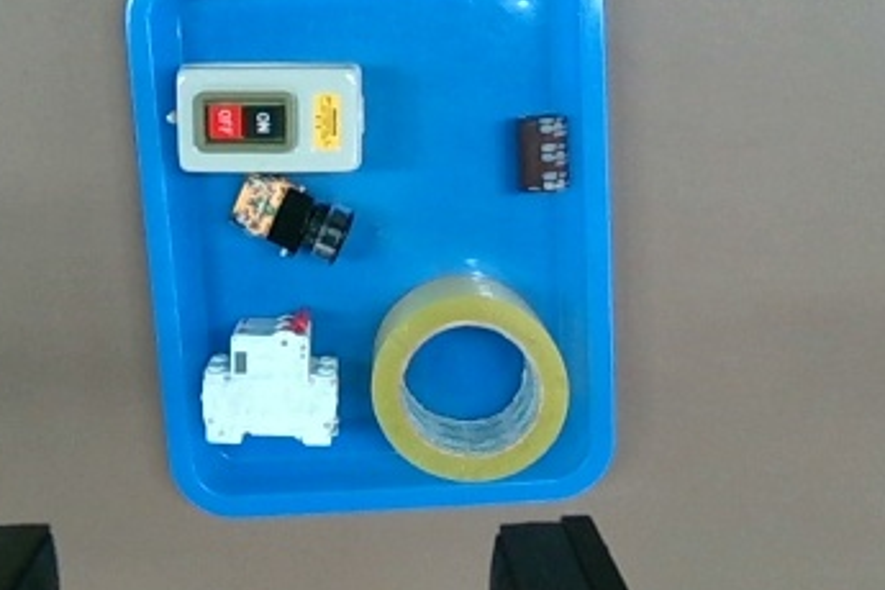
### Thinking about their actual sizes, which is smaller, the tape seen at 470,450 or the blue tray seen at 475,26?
tape

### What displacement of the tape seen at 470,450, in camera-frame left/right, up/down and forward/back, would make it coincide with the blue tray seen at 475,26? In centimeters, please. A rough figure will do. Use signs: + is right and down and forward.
0, -25, 0

